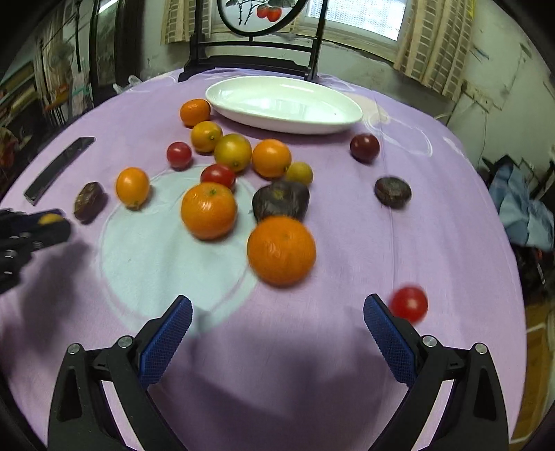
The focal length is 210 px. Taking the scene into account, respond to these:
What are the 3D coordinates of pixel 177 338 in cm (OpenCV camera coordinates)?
(-4.9, 5.0, 8.7)

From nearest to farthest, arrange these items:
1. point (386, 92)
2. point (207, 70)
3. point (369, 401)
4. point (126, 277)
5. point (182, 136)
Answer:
1. point (369, 401)
2. point (126, 277)
3. point (182, 136)
4. point (207, 70)
5. point (386, 92)

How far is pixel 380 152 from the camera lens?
0.265 meters

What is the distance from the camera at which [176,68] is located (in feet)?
3.151

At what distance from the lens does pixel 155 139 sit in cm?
23.4

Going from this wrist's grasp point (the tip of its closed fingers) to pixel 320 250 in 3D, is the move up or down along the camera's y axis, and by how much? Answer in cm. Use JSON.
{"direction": "up", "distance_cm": 2.6}

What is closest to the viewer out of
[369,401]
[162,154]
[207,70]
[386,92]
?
[369,401]

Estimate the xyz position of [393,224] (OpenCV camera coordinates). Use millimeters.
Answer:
(114, -12, 190)

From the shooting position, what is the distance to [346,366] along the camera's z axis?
0.113 meters

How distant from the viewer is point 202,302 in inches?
5.08

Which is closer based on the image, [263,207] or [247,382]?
[247,382]

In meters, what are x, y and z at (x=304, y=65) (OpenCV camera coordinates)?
(0.131, -0.892, 0.845)

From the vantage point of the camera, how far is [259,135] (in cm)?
25.2

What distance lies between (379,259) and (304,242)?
0.079 m

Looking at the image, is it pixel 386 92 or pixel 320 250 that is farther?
pixel 386 92

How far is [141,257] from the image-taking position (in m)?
0.140

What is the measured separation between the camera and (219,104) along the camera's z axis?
0.745 feet

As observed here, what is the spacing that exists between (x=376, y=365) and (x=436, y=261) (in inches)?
4.74

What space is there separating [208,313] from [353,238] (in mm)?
128

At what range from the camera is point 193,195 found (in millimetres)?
144

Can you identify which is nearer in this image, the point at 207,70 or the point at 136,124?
the point at 136,124

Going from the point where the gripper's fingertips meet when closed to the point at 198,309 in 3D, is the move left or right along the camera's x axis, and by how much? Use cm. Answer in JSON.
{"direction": "left", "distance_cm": 5.3}

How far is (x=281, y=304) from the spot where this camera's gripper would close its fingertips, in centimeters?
1.0

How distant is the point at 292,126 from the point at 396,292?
203mm

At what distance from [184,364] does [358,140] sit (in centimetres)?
28.2

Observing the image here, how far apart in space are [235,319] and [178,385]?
0.192 feet

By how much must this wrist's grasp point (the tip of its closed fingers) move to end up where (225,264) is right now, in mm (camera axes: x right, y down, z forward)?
(-39, -17, 18)
